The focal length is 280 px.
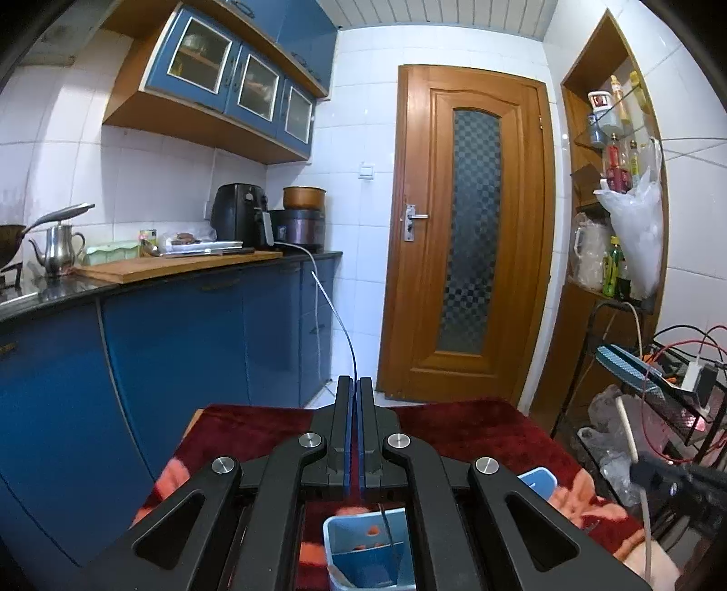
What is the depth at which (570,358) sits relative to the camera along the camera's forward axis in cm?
92.8

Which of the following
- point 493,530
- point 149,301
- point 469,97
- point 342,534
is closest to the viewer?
point 493,530

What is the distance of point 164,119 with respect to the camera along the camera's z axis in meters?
0.641

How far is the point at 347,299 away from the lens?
1555 mm

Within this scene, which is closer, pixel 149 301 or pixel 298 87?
pixel 149 301

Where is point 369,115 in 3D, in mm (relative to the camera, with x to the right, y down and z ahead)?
(64, -1075, 1271)

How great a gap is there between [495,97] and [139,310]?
1.721 meters

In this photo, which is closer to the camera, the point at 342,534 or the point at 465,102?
the point at 342,534

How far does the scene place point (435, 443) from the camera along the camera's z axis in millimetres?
364

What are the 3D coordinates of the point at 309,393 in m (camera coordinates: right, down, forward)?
(-0.251, 0.428, 1.402)

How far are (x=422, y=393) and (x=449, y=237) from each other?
0.836 meters

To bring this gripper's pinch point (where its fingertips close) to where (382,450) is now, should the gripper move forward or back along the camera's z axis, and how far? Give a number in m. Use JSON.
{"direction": "back", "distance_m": 0.061}

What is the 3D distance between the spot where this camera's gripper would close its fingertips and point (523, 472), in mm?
331

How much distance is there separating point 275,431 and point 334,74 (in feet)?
6.009

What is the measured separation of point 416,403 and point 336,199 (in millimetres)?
1213

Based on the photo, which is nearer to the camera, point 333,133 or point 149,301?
point 149,301

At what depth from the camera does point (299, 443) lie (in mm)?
72

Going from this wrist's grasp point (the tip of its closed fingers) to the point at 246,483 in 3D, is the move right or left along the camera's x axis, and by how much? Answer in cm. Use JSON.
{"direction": "left", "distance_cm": 2.9}

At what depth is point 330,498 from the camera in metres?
0.062

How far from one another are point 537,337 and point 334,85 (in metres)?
1.837

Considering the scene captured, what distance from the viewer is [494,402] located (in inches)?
18.43

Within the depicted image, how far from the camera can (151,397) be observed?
1.630ft

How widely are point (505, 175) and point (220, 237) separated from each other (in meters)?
1.343

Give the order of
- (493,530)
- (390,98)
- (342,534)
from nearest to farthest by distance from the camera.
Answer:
(493,530), (342,534), (390,98)

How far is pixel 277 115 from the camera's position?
1.027m

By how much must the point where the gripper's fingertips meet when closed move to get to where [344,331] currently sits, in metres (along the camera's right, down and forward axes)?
(-0.075, 0.085, 1.500)

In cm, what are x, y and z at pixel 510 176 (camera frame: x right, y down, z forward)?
(75.8, -66.8, 113.0)
